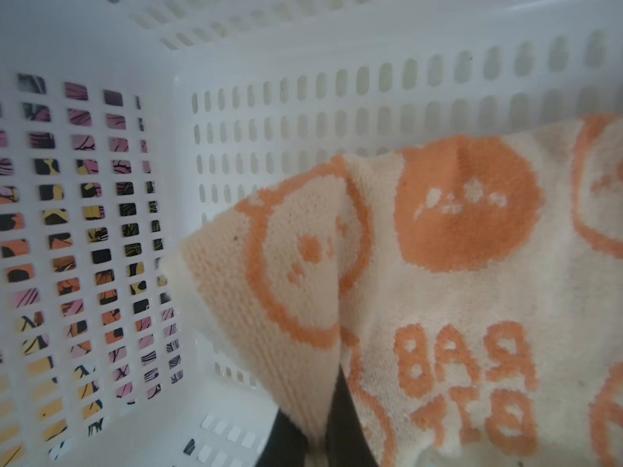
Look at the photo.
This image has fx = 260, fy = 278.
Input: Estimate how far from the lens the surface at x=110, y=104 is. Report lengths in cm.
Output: Around 13.2 centimetres.
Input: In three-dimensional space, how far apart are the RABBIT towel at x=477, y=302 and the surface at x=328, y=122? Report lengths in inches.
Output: Looks like 3.6 inches.
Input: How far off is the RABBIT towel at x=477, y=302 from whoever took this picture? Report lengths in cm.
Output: Approximately 8.8 centimetres.
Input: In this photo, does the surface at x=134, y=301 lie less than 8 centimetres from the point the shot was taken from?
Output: no
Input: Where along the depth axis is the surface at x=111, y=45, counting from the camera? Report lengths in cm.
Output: It's roughly 11.9 centimetres from the lens.
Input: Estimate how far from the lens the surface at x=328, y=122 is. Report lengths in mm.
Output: Its depth is about 123 millimetres.
